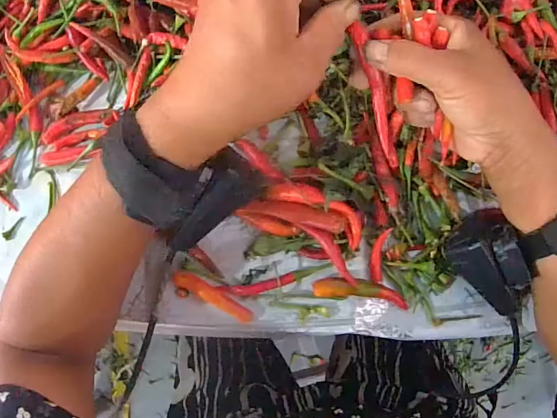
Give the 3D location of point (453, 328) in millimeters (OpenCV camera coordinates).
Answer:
(125, 87, 290)

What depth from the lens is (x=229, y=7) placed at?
191 mm

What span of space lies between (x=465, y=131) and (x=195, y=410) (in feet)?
1.364

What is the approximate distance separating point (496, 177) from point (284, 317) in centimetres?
16.4

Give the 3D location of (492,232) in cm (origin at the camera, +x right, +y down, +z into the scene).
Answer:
(13.7, 1.7, 25.9)

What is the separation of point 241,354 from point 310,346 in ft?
1.677

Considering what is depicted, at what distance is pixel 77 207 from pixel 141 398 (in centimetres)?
91.1

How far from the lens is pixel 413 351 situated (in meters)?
0.481

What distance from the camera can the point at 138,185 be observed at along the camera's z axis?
8.51 inches

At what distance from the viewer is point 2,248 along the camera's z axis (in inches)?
12.35

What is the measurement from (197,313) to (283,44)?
7.43 inches

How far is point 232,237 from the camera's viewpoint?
1.004 feet

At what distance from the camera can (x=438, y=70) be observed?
214 millimetres

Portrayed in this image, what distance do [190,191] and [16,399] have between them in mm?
164

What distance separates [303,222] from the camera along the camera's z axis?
28.4 cm

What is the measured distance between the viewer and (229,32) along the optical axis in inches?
7.53

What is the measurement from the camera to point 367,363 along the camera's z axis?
1.604 ft

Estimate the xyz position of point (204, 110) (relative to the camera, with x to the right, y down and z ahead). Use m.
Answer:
(-0.034, -0.046, 0.201)
